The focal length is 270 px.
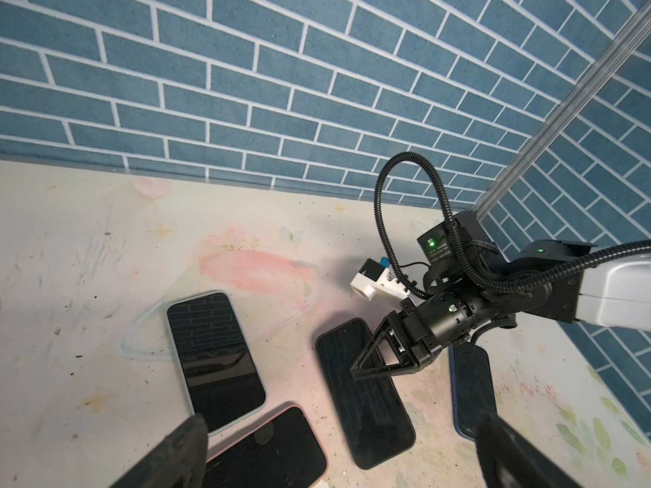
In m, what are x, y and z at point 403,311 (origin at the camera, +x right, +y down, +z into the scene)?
(0.090, 0.074, 0.303)

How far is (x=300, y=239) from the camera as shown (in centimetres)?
49.3

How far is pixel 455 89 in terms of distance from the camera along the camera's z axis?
0.552 metres

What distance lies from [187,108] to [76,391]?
0.379 metres

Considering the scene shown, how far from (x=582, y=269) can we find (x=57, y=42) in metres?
0.605

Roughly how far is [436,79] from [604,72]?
40.0 cm

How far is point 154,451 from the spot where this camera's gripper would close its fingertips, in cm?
5.4

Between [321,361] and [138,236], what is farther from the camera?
[138,236]

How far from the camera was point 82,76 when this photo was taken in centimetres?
39.8

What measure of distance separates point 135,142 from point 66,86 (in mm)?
92

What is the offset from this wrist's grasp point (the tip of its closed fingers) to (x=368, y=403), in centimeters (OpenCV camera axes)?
(5.0, 13.1, 23.9)

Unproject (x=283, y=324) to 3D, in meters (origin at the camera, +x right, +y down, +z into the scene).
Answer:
(-0.057, 0.106, 0.375)

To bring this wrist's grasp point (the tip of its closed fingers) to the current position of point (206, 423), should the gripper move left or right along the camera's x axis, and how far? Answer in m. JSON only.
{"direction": "left", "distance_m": 0.122}

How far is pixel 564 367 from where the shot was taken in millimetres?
501

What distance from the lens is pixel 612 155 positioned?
57.6 cm

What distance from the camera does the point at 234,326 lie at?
34.0 cm

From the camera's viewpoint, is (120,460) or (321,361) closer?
(120,460)

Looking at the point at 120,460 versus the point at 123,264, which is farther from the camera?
the point at 123,264

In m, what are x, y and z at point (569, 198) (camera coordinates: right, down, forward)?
(0.594, -0.101, 0.641)

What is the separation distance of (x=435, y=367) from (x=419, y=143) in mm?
445

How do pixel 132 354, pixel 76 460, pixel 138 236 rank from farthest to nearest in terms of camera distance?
pixel 138 236
pixel 132 354
pixel 76 460

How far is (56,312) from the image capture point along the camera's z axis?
303 mm

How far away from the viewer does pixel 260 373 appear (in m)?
0.314

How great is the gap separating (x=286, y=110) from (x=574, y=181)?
2.238 ft

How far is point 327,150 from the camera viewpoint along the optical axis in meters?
0.571

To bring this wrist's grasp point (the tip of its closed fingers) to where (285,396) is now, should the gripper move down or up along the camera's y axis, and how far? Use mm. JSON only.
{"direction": "down", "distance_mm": 111}

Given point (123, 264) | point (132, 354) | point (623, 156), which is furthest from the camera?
point (623, 156)
